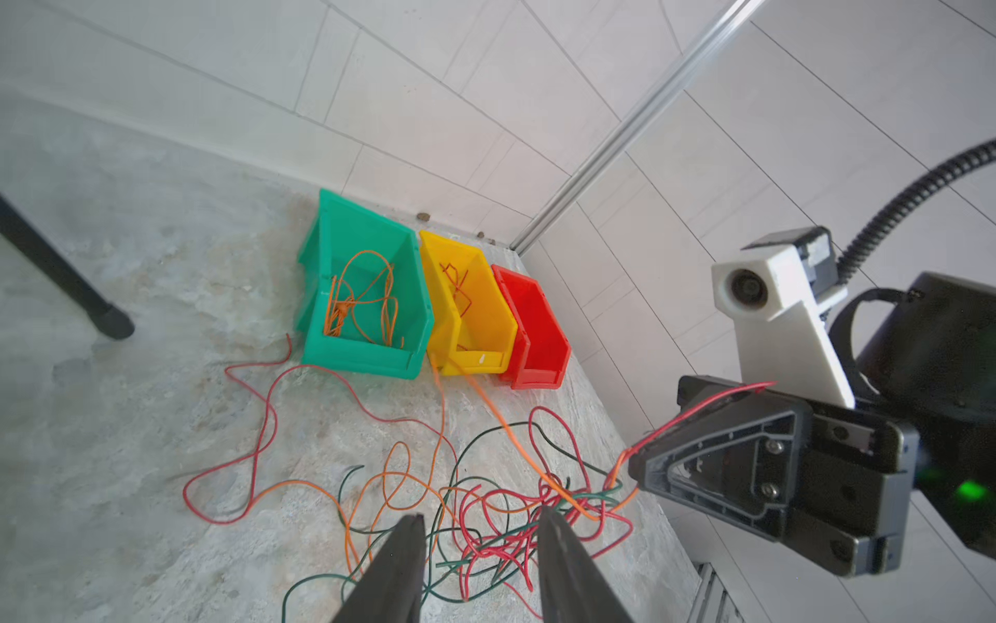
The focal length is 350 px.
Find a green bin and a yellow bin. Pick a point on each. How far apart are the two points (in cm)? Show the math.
Green bin: at (350, 230), depth ≈ 41.2 cm
Yellow bin: at (475, 325), depth ≈ 52.4 cm
Difference in the image plane ≈ 17.9 cm
Depth difference = 52.4 - 41.2 = 11.2 cm
Straight-line distance = √(difference in the image plane² + depth difference²) = √(17.9² + 11.2²) = 21.1 cm
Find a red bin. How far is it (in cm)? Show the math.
Location: (541, 351)
Edges: (529, 277), (537, 387)
Span in the image = √((537 - 529)² + (387 - 277)²) = 110 px
Actual span ≈ 18.1 cm
Depth = focal length × actual span / span in the image = 350 × 18.1 / 110 = 57.6 cm
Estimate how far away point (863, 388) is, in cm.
16.9
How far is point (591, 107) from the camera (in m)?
0.624
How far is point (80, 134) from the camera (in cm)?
31.8
